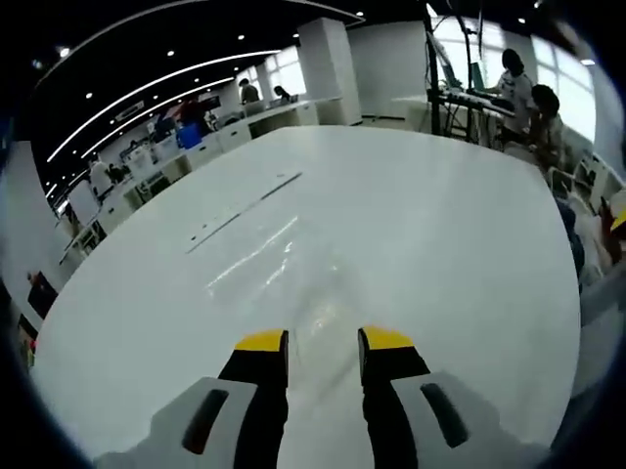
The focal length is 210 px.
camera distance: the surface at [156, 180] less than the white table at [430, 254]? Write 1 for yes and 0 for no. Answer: 0
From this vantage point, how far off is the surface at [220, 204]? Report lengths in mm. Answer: About 426 millimeters
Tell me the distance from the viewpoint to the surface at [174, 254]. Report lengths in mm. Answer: About 319 millimeters
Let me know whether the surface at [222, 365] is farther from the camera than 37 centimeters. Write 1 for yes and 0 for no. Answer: 0
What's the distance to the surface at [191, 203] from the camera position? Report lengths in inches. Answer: About 19.0 inches
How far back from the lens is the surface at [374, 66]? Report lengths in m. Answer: About 3.328 meters
